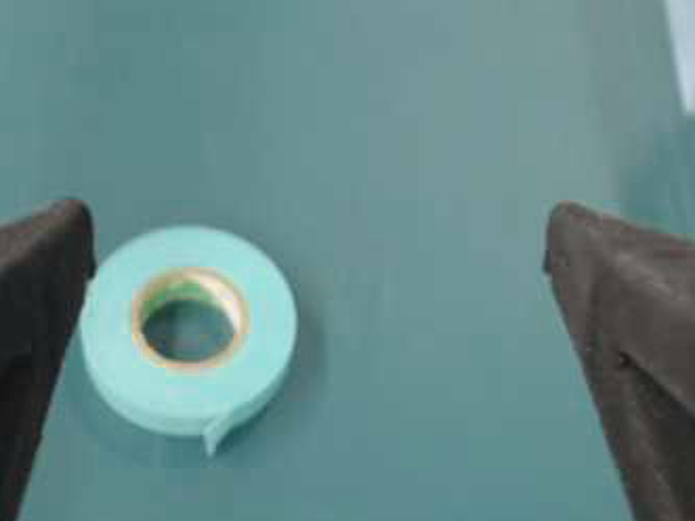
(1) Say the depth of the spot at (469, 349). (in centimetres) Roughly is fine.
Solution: 36
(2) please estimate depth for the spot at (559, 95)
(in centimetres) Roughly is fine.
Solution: 41
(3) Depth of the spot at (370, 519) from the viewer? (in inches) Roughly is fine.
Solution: 13
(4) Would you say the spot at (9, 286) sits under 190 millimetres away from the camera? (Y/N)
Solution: Y
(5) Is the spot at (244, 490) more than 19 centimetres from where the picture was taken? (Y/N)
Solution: Y
